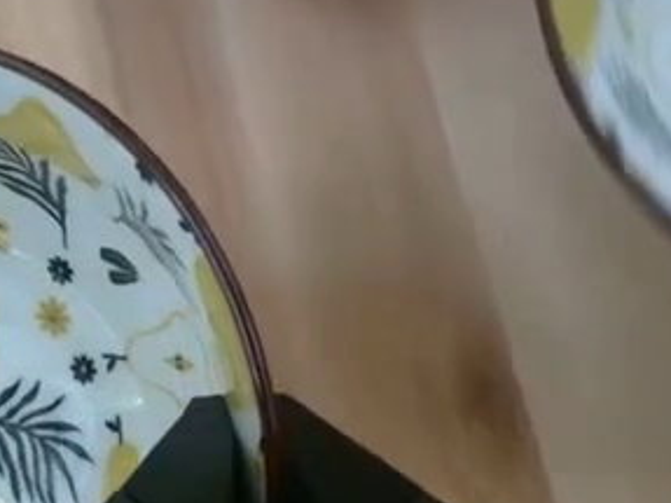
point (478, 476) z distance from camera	164 mm
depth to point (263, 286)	186 mm
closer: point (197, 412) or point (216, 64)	Point (197, 412)
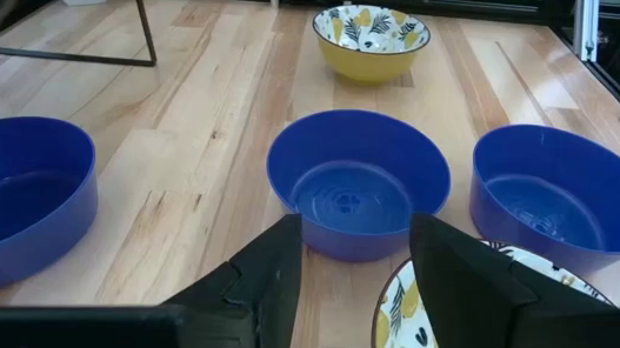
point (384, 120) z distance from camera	292 mm
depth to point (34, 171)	285 mm
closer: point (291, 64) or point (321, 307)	Point (321, 307)
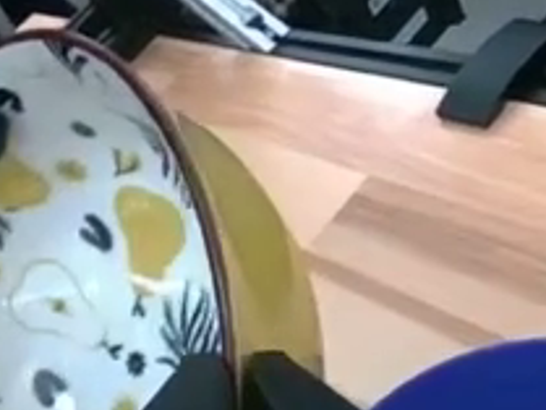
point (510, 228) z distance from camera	319 mm
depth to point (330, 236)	359 mm
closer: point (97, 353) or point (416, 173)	Point (97, 353)
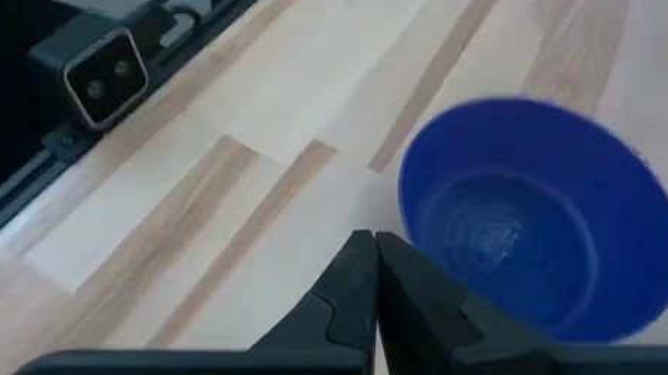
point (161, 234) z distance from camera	232 mm
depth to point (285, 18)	318 mm
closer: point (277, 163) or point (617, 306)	Point (617, 306)
